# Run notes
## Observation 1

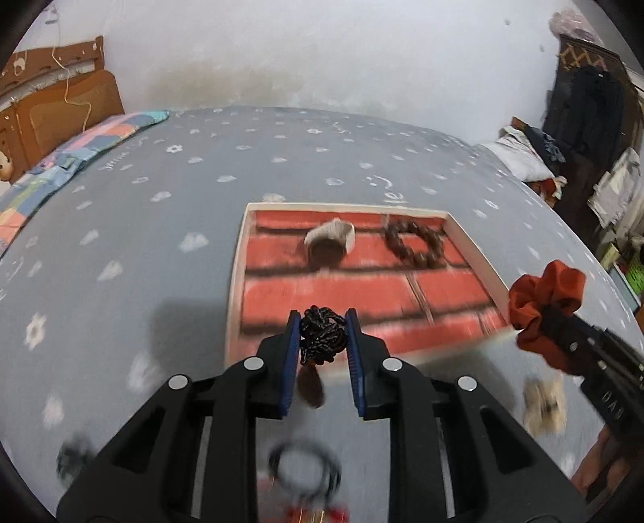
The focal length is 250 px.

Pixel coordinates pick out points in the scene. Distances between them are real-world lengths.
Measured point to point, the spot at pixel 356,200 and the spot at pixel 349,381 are 326 mm apart.
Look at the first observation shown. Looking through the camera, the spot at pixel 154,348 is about 187 mm away.
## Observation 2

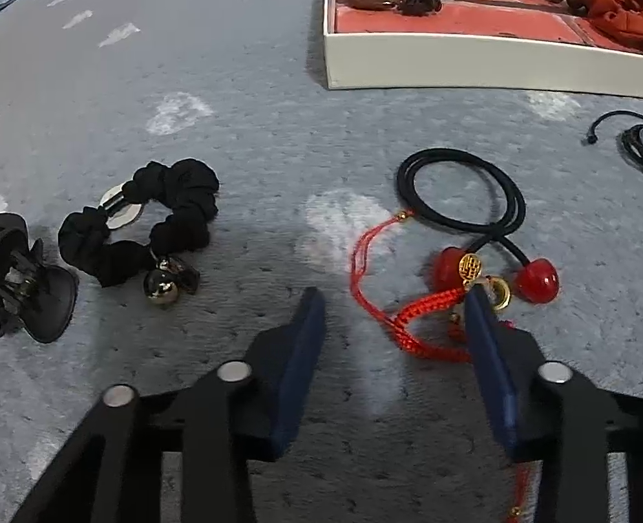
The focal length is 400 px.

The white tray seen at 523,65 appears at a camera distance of 181 mm.
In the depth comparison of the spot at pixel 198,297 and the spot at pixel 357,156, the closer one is the spot at pixel 198,297.
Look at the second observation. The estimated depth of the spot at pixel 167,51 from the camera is 248 mm.
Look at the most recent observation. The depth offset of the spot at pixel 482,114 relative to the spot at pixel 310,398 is 65 mm.
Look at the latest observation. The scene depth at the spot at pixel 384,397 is 117 mm.
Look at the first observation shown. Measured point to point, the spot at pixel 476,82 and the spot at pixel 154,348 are 1833 mm apart.
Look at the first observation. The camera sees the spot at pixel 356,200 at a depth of 443 mm.
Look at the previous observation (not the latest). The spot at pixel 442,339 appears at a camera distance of 236 mm.
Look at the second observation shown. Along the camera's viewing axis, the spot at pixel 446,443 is 107 mm out.
